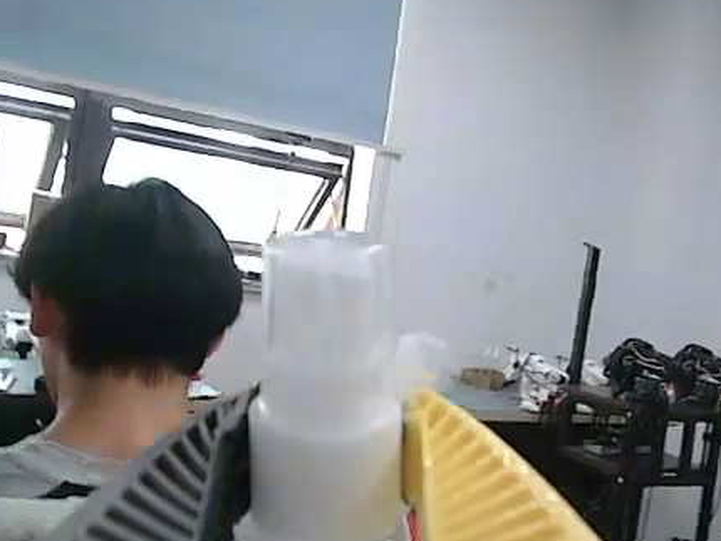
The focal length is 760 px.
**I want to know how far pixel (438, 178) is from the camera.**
~3.05 m.

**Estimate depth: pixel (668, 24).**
~3.33 m.

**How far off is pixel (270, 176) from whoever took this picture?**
~2.74 m.

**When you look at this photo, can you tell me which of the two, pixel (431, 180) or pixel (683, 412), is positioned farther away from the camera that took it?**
Pixel (431, 180).

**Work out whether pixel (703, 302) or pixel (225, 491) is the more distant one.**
Pixel (703, 302).

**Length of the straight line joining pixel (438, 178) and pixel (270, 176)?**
~0.71 m.

